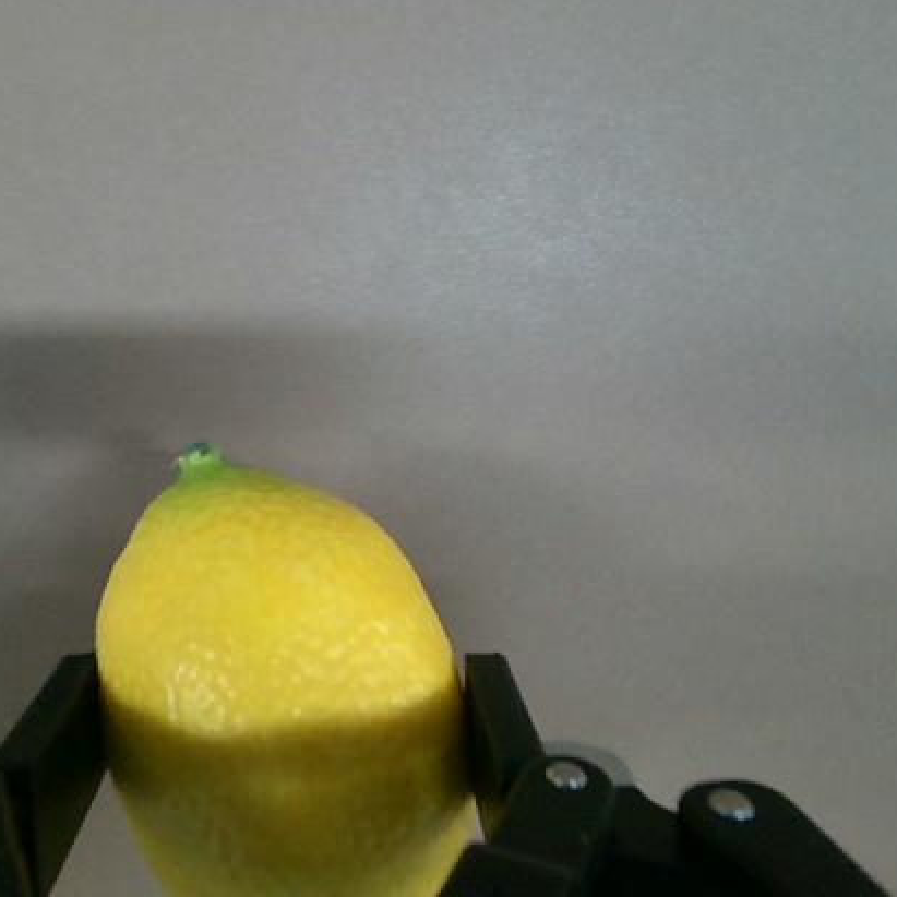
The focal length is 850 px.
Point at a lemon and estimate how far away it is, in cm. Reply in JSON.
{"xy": [280, 666], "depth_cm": 12.9}
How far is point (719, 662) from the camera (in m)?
0.229
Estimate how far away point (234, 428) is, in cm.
21.8
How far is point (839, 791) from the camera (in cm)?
23.4
